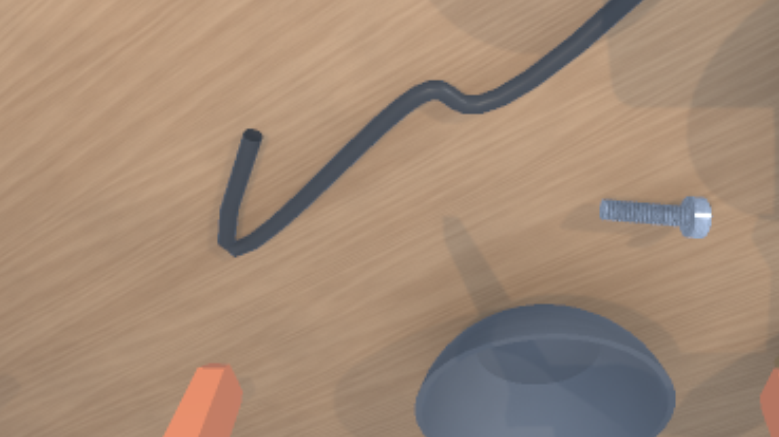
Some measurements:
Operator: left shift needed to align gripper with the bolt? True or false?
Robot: false
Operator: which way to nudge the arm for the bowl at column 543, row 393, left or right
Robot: right
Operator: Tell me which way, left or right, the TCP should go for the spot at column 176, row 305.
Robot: left
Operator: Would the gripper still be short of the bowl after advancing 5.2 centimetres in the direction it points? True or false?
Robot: true
